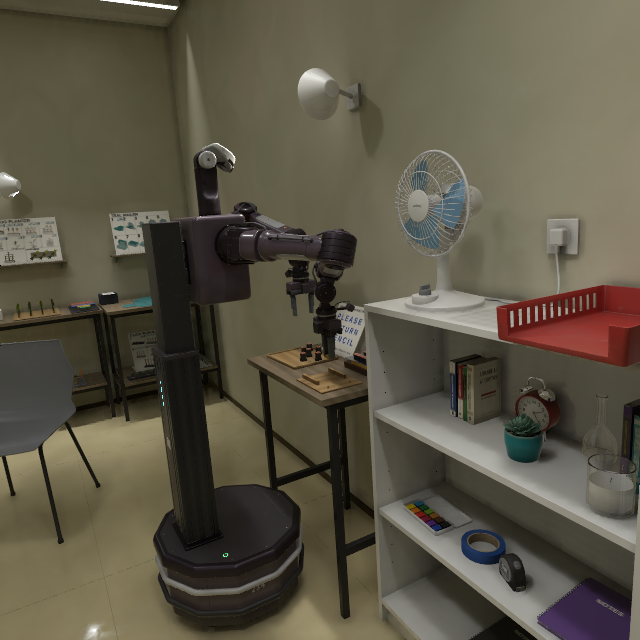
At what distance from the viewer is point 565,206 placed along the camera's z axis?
1211mm

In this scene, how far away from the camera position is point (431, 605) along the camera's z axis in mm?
1603

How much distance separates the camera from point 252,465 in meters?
2.778

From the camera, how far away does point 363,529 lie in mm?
2153

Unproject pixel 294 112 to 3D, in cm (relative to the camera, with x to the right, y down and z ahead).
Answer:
(-11.4, -92.6, 227.7)

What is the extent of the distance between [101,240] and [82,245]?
5.24 inches

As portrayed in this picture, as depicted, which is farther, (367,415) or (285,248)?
(367,415)

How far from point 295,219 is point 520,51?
1.341m

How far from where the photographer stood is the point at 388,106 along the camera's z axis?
1.713 meters

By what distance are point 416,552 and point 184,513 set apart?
0.775 m

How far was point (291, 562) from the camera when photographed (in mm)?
1759

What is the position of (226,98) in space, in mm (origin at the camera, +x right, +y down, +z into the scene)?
(-540, -1279, 2947)

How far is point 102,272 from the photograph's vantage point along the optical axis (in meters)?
3.748

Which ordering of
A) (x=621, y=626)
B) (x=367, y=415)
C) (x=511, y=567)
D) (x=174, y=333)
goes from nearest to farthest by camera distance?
(x=621, y=626) < (x=511, y=567) < (x=174, y=333) < (x=367, y=415)

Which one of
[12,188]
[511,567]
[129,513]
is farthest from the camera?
[12,188]

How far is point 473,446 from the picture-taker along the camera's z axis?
125.3cm

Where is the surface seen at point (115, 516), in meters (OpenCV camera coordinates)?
(-0.952, 0.915, 2.377)

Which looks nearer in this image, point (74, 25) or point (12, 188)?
point (12, 188)

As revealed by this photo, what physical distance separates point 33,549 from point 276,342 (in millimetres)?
1469

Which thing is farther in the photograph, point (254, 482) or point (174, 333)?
point (254, 482)

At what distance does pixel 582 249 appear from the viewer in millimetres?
1190

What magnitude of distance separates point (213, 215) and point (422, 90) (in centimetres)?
75.0

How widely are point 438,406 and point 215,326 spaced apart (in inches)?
98.27
